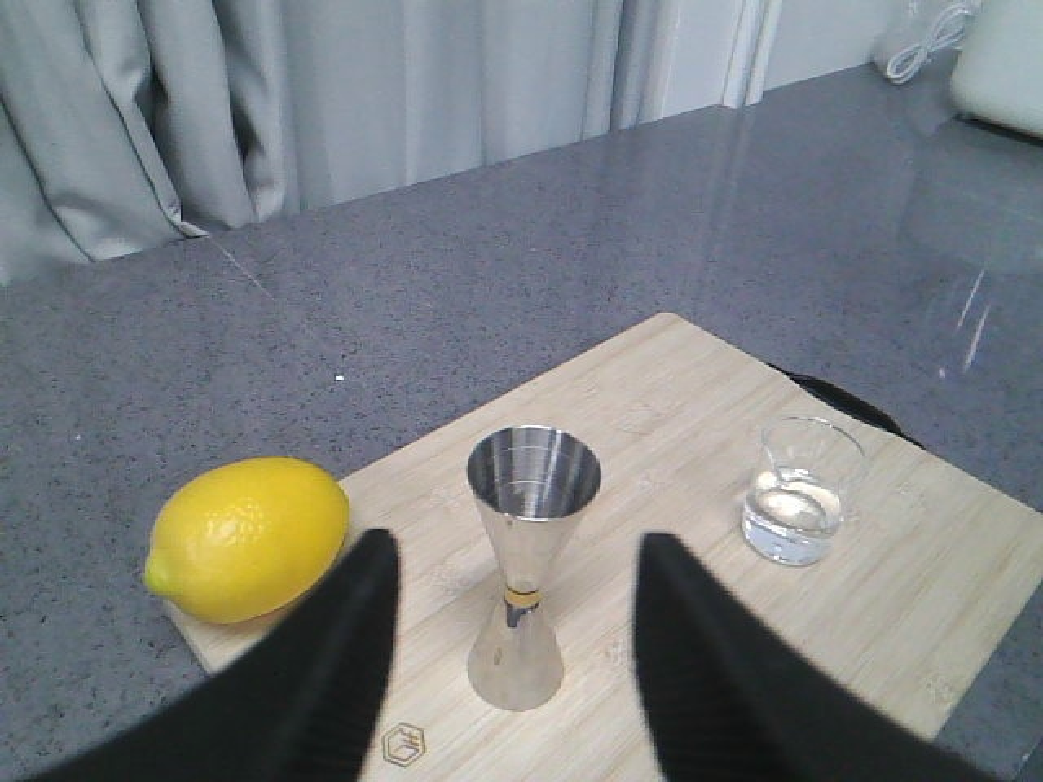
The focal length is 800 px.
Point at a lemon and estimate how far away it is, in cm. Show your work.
Location: (255, 528)
Endpoints: (204, 619), (285, 458)
Span in pixels = sqrt((285 - 204)^2 + (619 - 458)^2) = 180 px
Real span: about 7.2 cm
Distance from the camera = focal length * real span / span in pixels = 800 * 7.2 / 180 = 32.0 cm
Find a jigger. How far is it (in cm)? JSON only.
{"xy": [533, 479], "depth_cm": 29.5}
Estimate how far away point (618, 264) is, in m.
0.68
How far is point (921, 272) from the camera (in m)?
0.70
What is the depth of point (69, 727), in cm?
33.0
